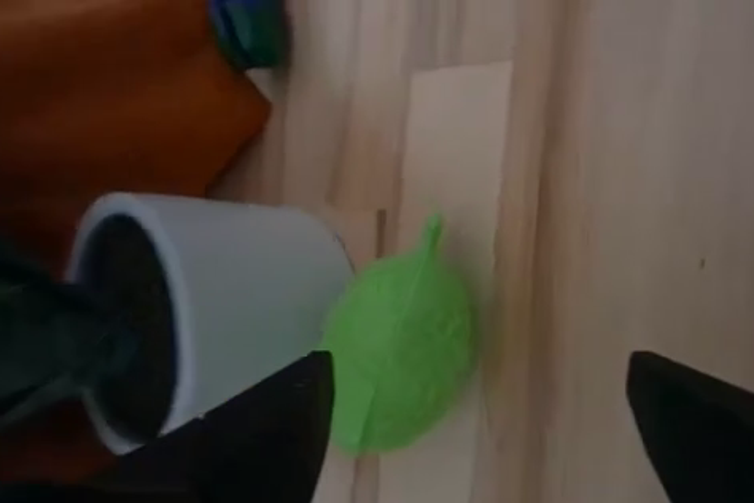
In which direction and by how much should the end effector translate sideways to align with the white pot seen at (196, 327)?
8.4 centimetres to the left
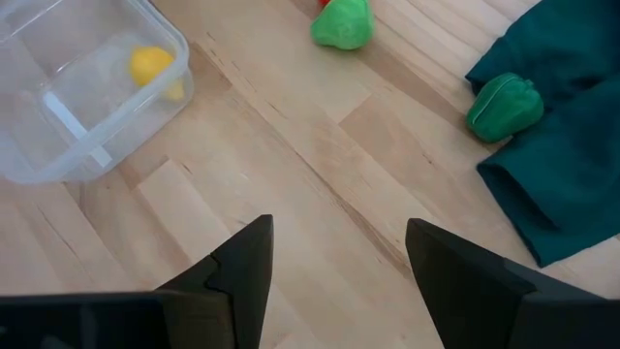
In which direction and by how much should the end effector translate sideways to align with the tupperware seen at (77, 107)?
24.8 centimetres to the left
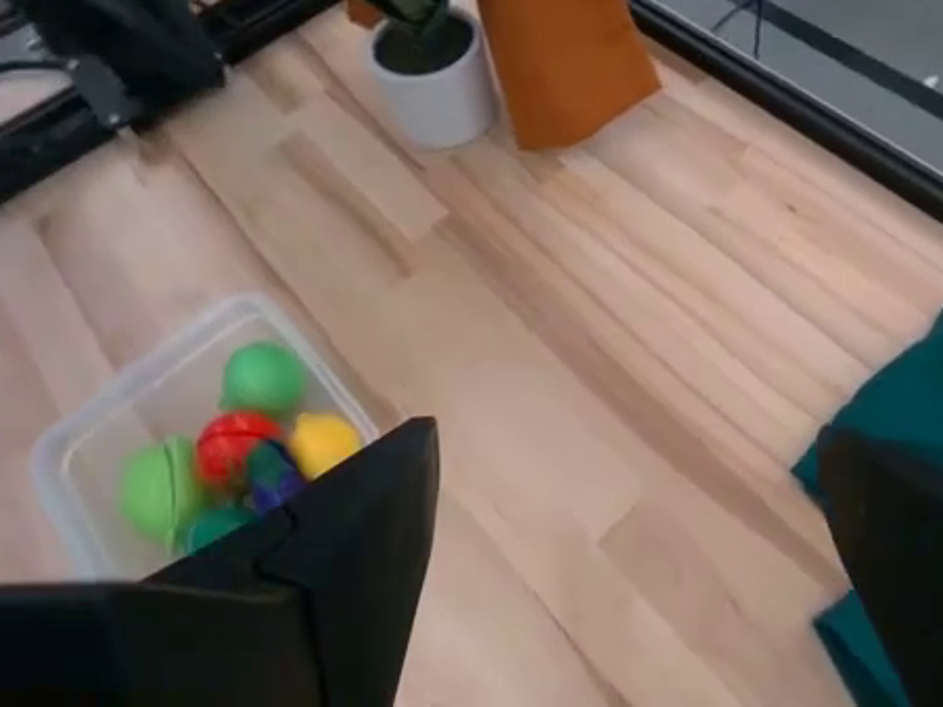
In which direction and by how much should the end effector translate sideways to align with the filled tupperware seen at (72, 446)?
31.5 centimetres to the left
